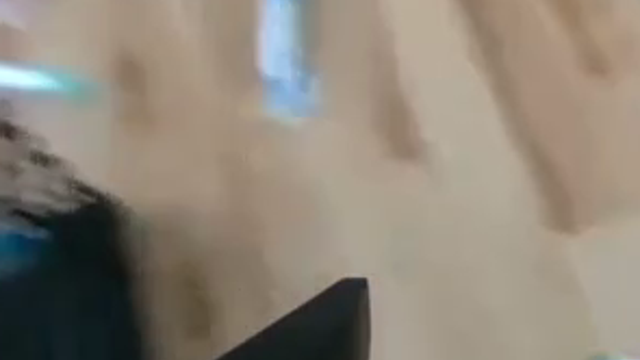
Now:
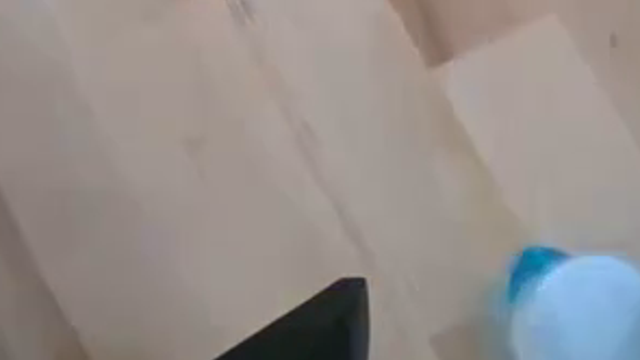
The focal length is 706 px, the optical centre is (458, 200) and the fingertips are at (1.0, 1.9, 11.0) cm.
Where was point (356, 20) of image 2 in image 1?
[508, 195]
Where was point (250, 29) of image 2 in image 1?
[441, 192]
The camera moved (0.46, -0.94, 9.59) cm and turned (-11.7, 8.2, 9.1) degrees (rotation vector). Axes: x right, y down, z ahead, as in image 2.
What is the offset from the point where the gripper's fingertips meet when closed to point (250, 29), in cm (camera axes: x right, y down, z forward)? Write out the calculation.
Match in image 1: (441, 192)
Lens distortion: small
Corrected for the turn = (441, 192) rotated by (11.7, -8.2, -9.1) degrees = (324, 56)
Shift in x = 324 - 250 = 74 px
Pixels from centre = 324 - 458 = -134 px
Depth = (focal length * move right - pixels from centre * move ahead) / shift = (706 * 0.46 - (-134) * 9.59) / 74 = (324.76 - (-1285.06)) / 74 = 1609.82 / 74 = 21.8 cm
Right of the camera = (x - centre x) * depth / focal length = (250 - 458) * 21.8 / 706 = -6.4 cm
Down from the camera = (y - centre y) * depth / focal length = (29 - 200) * 21.8 / 706 = -5.3 cm
From the fingertips = (right, down, depth) - fingertips = (-6.4, -5.3, 21.8) - (1.0, 1.9, 11.0) = (-7.4, -7.2, 10.8) cm
Between the fingers? no
